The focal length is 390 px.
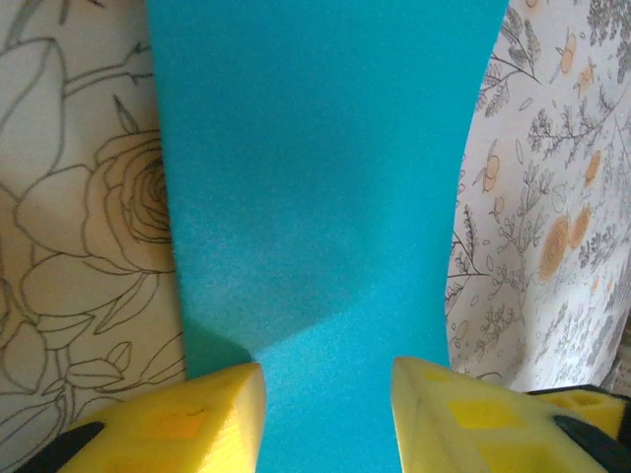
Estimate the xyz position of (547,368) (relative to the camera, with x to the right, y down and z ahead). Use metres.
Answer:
(0.171, 0.098, 0.284)

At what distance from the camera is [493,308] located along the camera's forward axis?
0.182 m

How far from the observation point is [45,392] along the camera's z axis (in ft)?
0.208

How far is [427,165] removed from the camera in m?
0.114

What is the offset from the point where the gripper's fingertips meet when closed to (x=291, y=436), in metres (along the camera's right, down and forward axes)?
(-0.009, 0.021, 0.013)

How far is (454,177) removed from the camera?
12.5 centimetres

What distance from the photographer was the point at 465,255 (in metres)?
0.149

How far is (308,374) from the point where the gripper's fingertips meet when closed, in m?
0.012

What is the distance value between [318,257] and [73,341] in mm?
54

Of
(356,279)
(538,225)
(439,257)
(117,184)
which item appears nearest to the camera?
(117,184)

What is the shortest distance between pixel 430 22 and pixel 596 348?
43.9 centimetres

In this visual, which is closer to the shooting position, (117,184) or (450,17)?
(117,184)

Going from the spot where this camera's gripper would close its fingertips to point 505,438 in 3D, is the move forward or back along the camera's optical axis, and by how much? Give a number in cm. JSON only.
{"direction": "back", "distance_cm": 3.6}

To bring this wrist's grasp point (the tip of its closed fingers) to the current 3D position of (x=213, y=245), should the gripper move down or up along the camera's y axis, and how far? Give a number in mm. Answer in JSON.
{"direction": "up", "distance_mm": 33}

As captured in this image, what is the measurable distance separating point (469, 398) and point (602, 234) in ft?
0.941

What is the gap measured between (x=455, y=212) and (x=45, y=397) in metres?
0.120

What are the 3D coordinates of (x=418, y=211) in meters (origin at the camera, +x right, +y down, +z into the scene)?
(0.031, -0.008, 0.118)

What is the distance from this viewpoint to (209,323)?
3.15 inches

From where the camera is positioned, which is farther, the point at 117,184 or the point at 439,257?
the point at 439,257

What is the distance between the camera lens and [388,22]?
0.090 meters

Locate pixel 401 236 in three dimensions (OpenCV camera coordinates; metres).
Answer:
(0.025, 0.000, 0.115)

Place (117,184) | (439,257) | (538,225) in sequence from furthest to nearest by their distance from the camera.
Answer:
(538,225) > (439,257) > (117,184)

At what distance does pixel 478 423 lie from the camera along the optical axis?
69 mm

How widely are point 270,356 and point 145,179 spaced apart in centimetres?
5.2

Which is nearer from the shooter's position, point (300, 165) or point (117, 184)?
point (117, 184)

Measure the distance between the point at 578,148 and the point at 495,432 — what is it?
0.195m

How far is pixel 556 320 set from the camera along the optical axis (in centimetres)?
26.4
